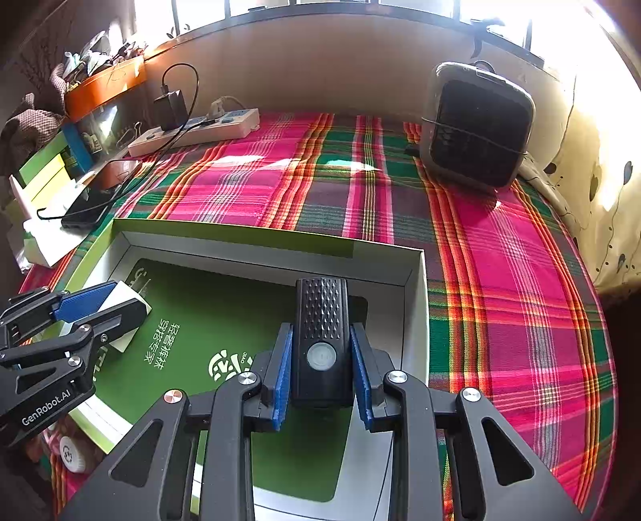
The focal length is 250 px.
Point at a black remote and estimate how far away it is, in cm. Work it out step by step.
Position in the image: (321, 353)
Endpoints: (293, 342), (349, 342)
Span in pixels = 349 - 293 = 56 px
True span ≈ 2.5 cm
Distance = focal length × true span / span in pixels = 250 × 2.5 / 56 = 11.2 cm
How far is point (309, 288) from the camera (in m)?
0.123
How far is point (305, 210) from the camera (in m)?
0.200
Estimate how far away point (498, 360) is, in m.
0.117
